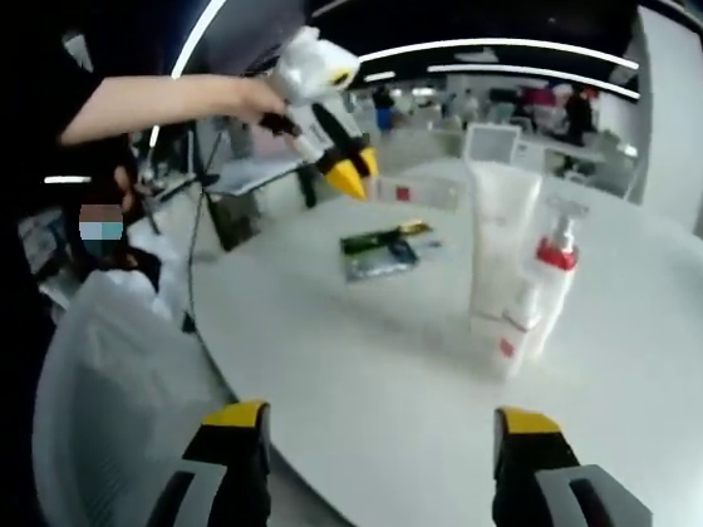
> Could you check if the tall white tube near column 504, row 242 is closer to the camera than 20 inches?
Yes
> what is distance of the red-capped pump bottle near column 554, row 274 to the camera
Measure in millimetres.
Around 170 millimetres
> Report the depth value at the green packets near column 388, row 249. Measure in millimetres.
Around 457 millimetres
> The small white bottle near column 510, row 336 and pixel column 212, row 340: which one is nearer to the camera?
The small white bottle near column 510, row 336
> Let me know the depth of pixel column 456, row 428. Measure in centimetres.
Around 18.6 centimetres
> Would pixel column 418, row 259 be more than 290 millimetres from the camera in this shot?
Yes
